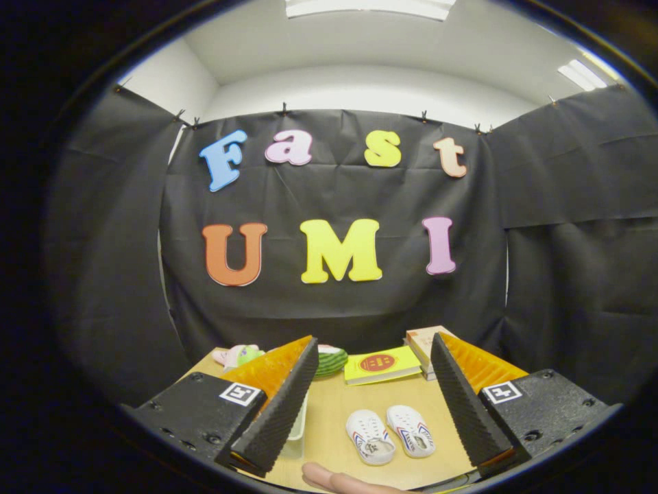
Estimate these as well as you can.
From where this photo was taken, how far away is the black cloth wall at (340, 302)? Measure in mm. 953 mm.
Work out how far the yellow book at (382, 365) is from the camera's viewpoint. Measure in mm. 677 mm.
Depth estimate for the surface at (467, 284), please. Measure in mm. 930 mm.
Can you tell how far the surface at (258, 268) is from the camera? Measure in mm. 970 mm.
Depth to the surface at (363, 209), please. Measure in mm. 989 mm.
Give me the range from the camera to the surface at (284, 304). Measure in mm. 952 mm.
